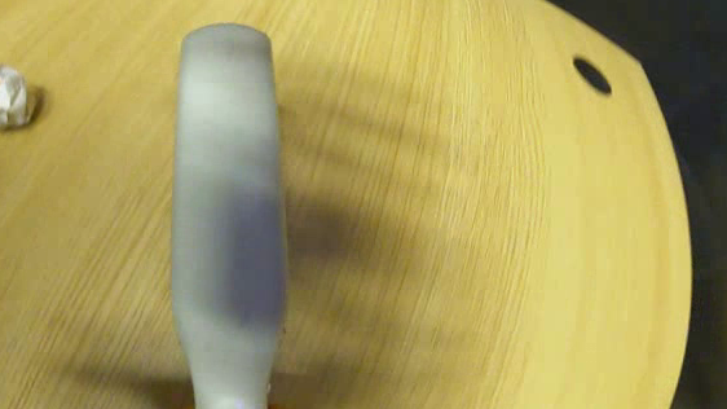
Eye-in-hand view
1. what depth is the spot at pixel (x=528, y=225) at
22.7 cm
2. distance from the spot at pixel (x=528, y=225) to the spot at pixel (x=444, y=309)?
8.1 cm
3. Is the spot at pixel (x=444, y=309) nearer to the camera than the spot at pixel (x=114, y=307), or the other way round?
the spot at pixel (x=114, y=307)
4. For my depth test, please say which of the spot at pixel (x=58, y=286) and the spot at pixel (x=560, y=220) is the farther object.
the spot at pixel (x=560, y=220)
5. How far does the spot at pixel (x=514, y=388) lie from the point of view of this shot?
18.7 cm
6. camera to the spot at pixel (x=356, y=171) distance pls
19.9 cm
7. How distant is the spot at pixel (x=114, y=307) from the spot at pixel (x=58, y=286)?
2.7 cm
